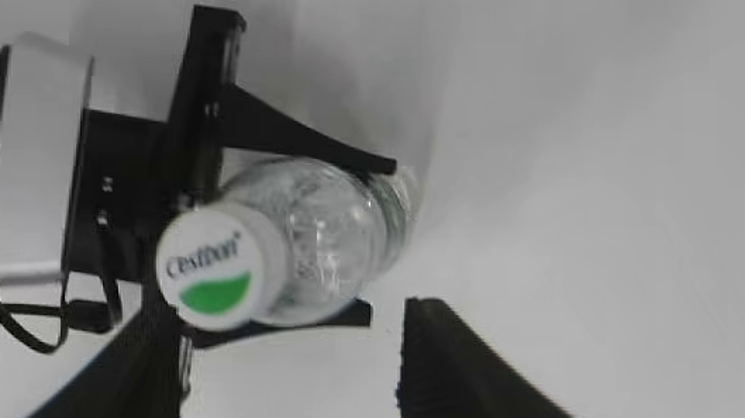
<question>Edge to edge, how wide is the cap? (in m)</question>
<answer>~0.038 m</answer>
